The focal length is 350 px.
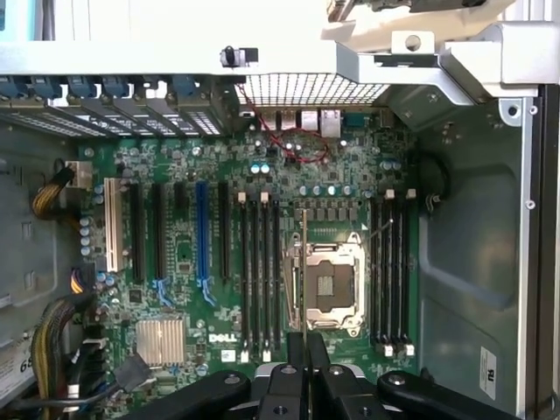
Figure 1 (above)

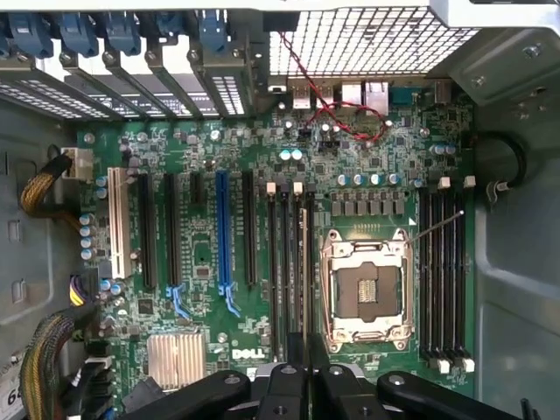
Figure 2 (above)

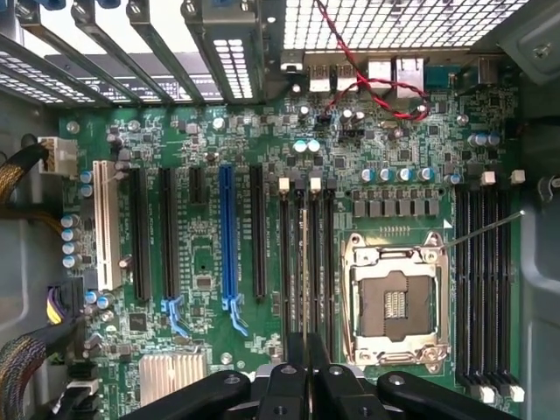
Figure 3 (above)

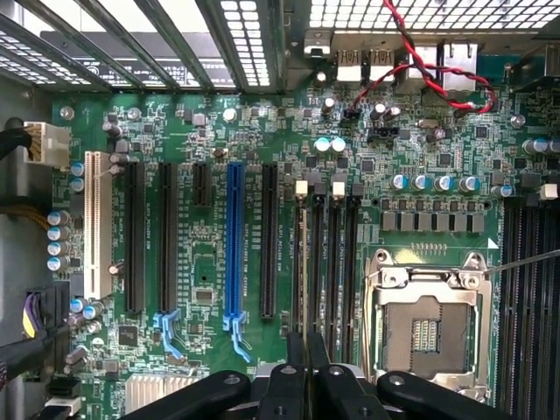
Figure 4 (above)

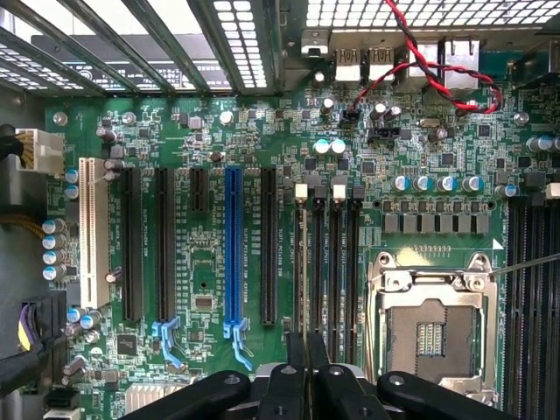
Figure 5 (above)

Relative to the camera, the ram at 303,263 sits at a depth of 191 millimetres.
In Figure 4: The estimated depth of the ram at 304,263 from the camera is 200 millimetres.
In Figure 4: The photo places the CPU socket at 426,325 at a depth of 207 millimetres.
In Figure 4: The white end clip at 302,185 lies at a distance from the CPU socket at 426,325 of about 114 millimetres.
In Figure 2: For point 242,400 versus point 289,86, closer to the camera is point 242,400.
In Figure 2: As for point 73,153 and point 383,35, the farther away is point 73,153.
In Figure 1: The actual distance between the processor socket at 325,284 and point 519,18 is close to 335 millimetres.
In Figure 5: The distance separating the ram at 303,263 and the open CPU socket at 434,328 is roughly 89 millimetres.
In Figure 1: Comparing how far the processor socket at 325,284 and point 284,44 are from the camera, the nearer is point 284,44.
